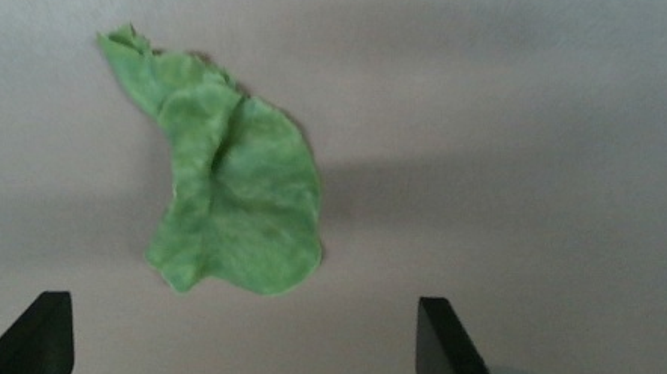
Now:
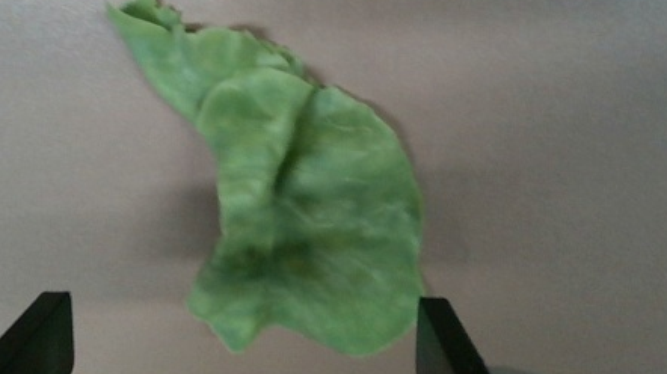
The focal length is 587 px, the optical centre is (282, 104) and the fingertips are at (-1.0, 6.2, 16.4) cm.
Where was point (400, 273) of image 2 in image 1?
[302, 234]
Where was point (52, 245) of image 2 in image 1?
[40, 212]
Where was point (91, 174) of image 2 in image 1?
[75, 156]
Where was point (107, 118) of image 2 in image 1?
[91, 115]
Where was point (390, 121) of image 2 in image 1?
[295, 123]
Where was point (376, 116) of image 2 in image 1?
[286, 119]
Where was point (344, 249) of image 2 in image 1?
[261, 213]
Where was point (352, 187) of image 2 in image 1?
[267, 169]
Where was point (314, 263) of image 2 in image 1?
[239, 221]
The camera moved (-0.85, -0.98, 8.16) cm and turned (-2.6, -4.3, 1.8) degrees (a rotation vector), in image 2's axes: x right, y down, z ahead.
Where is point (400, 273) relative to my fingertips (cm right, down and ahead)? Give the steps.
Match in image 1: (302, 234)
Lens distortion: small
With the camera's turn undone = (302, 234) rotated by (2.6, 4.3, -1.8) degrees = (350, 206)
Disparity in y = 206 - 273 = -67 px
Pixels from centre = 206 - 104 = 102 px
Depth = (focal length * move down - pixels from centre * move ahead) / disparity = (587 * (-0.98) - 102 * 8.16) / (-67) = (-575.26 - 832.32) / (-67) = -1407.58 / (-67) = 21.0 cm
Right of the camera = (x - centre x) * depth / focal length = (400 - 282) * 21.0 / 587 = 4.2 cm
Down from the camera = (y - centre y) * depth / focal length = (273 - 104) * 21.0 / 587 = 6.0 cm
Offset = (right, down, depth) - fingertips = (4.2, 6.0, 21.0) - (-1.0, 6.2, 16.4) = (5.2, -0.2, 4.6) cm
Between the fingers? no
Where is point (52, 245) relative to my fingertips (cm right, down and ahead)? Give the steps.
Match in image 1: (40, 212)
Lens distortion: small
With the camera's turn undone = (40, 212) rotated by (2.6, 4.3, -1.8) degrees = (95, 189)
Disparity in y = 189 - 245 = -56 px
Pixels from centre = 189 - 104 = 85 px
Depth = (focal length * move down - pixels from centre * move ahead) / disparity = (587 * (-0.98) - 85 * 8.16) / (-56) = (-575.26 - 693.6) / (-56) = -1268.86 / (-56) = 22.7 cm
Right of the camera = (x - centre x) * depth / focal length = (52 - 282) * 22.7 / 587 = -8.9 cm
Down from the camera = (y - centre y) * depth / focal length = (245 - 104) * 22.7 / 587 = 5.5 cm
Offset = (right, down, depth) - fingertips = (-8.9, 5.5, 22.7) - (-1.0, 6.2, 16.4) = (-7.9, -0.7, 6.3) cm
Between the fingers? no
